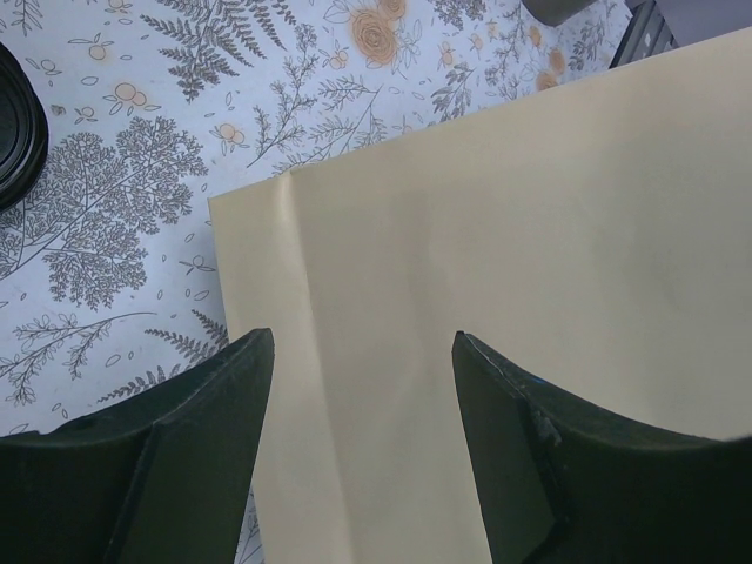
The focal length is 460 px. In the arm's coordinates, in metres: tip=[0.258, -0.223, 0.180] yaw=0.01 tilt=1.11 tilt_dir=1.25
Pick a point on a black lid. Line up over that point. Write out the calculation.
Black lid: pixel (25, 134)
Where the gripper would land: (221, 343)
Offset right in the image ≈ -0.105 m
Offset up in the image ≈ 0.094 m
Image right, in the arm's axes = (cos(yaw), sin(yaw)) = (cos(0.01), sin(0.01)) = (1.000, 0.010)
Image up, in the arm's axes = (-sin(yaw), cos(yaw)) = (-0.010, 1.000)
Move = offset right · image right + offset up · image up = -0.105 · (1.000, 0.010) + 0.094 · (-0.010, 1.000) = (-0.106, 0.093) m
New position = tip + move = (0.258, -0.223) + (-0.106, 0.093) = (0.152, -0.130) m
Length of the move = √((-0.106)² + 0.093²) = 0.141 m
Already lined up (within 0.02 m)? 0.141 ≥ 0.02, so no
